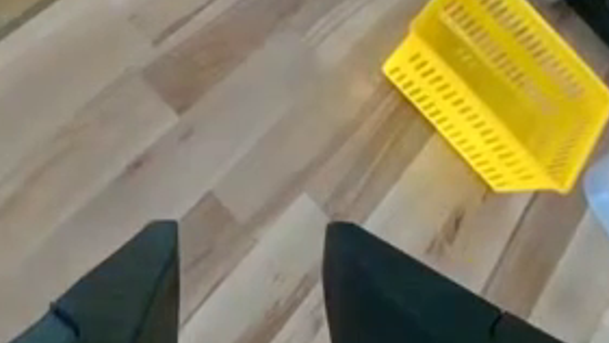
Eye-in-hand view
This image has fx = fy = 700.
Work out how far the spot at (x=324, y=159) is from the camera's viewpoint. Use a full sentence.
Relative to the camera, the spot at (x=324, y=159) sits at a depth of 48.0 cm.
i need the depth for the spot at (x=109, y=202)
Use a full sentence.
From the lens, the spot at (x=109, y=202) is about 39.5 cm away.
depth check: the spot at (x=79, y=309) vs the spot at (x=232, y=300), which is farther
Use a full sentence.
Measured from the camera, the farther of the spot at (x=79, y=309) and the spot at (x=232, y=300) is the spot at (x=232, y=300).
What's the camera-distance offset of the spot at (x=519, y=27) beyond the spot at (x=167, y=170)? Use a full sentence.
Depth-wise, the spot at (x=519, y=27) exceeds the spot at (x=167, y=170) by 14.2 cm.
the spot at (x=111, y=59) further than 20 cm from cam
yep
If you measured straight from the spot at (x=324, y=159) to the spot at (x=79, y=309) with a ruler, what would you get? Use a full sentence.
In the real scene, the spot at (x=324, y=159) and the spot at (x=79, y=309) are separated by 41.0 cm, point to point.
Work out how far the spot at (x=232, y=300) is from the spot at (x=167, y=170). Use a full sentence.
The distance from the spot at (x=232, y=300) to the spot at (x=167, y=170) is 8.6 cm.
